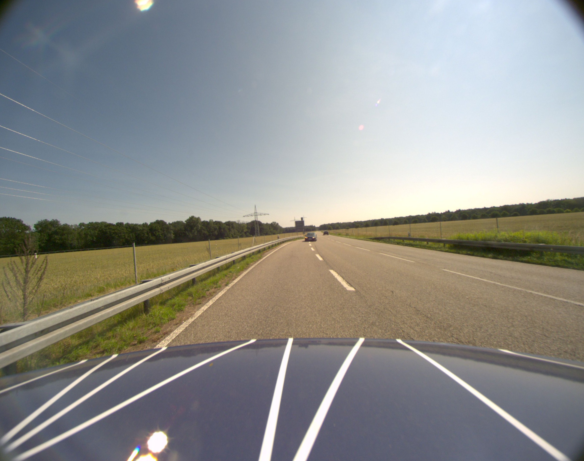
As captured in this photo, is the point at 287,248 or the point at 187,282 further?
the point at 287,248

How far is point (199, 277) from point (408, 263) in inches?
363

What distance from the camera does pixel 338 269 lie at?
9139mm

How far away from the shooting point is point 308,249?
60.6 feet

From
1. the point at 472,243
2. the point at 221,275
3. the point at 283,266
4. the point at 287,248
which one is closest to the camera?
the point at 221,275

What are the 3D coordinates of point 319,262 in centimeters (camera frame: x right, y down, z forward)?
(146, 172, 1126)

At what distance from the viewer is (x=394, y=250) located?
16.2 metres

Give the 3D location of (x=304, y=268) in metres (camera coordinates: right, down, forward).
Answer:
(0.58, 1.73, 9.55)

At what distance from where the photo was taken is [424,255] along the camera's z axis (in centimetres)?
1303

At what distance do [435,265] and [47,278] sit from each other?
25209 millimetres

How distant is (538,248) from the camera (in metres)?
9.10

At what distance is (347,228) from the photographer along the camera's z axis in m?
56.8

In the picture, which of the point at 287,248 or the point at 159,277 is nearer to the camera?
the point at 159,277

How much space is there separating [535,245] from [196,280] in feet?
48.8

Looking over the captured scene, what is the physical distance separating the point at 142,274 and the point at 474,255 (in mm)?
20775

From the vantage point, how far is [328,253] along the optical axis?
1536 cm

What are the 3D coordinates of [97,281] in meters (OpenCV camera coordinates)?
(-11.04, 2.89, 11.88)

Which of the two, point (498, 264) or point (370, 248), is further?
point (370, 248)

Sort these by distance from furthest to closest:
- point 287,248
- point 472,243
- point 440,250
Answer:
1. point 287,248
2. point 440,250
3. point 472,243

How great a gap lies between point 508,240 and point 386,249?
7.41 m

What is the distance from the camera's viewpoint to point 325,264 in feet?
34.7

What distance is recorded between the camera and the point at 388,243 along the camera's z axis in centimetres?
2281

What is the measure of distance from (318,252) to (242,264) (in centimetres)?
705
